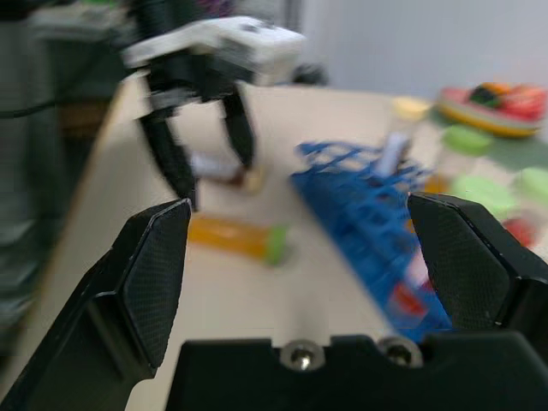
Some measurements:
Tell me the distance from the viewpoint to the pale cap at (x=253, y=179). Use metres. 0.377 m
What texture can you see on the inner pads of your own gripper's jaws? The black pads have a fine, mesh-like texture.
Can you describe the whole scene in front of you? I see a pale tabletop with a blue openwork rack and several capped tubes in and around it, plus an orange tube with a green cap lying on its side. Another robot arm with black fingers and a white body reaches in from the upper left. A colourful dish-like item sits at the far right, and much of the view is blurry.
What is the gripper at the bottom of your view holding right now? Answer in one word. Nothing
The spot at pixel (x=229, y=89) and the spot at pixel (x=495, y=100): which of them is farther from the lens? the spot at pixel (x=495, y=100)
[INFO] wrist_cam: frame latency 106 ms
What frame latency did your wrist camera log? The logged frame latency was 106 ms.
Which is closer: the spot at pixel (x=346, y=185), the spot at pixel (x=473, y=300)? the spot at pixel (x=473, y=300)
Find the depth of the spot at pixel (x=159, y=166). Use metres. 0.243 m
